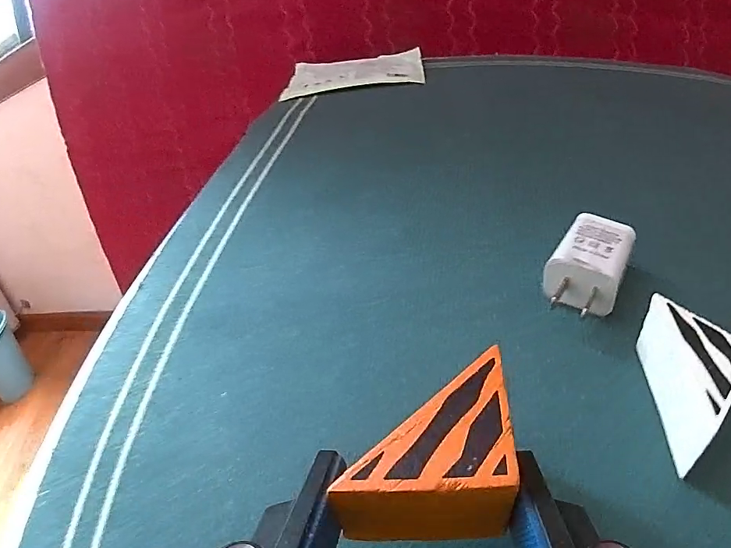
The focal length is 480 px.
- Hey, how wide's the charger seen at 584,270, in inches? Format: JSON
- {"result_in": 1}
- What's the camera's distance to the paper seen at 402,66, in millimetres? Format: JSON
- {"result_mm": 444}
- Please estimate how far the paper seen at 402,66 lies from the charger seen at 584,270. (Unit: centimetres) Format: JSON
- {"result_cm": 38}
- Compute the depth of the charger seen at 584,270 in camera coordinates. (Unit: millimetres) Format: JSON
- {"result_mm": 177}
